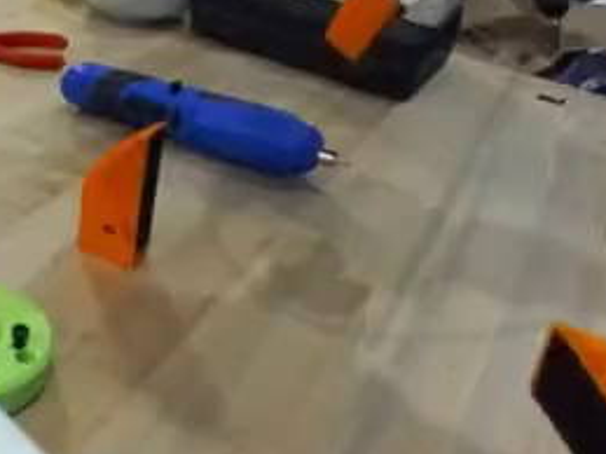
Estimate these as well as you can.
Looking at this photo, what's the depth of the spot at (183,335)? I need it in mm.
453 millimetres.
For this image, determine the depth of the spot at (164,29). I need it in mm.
880 millimetres.
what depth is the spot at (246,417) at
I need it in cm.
41.0 centimetres.
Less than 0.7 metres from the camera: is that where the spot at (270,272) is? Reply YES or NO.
YES.
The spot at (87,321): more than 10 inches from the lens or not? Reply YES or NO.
YES.
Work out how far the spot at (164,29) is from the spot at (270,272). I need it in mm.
438 millimetres.
